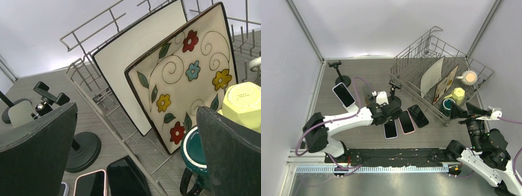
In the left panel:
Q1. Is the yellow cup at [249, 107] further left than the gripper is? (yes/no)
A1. No

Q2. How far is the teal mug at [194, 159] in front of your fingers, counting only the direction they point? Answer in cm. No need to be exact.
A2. Approx. 3 cm.

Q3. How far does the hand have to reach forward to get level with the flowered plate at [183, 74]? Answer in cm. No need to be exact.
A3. 17 cm more.

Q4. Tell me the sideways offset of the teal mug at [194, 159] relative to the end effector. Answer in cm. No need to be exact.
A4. Estimate: 8 cm right.

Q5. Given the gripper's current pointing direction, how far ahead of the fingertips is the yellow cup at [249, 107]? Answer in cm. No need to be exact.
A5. Close to 9 cm.

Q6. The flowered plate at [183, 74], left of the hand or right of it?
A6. Right, I think.

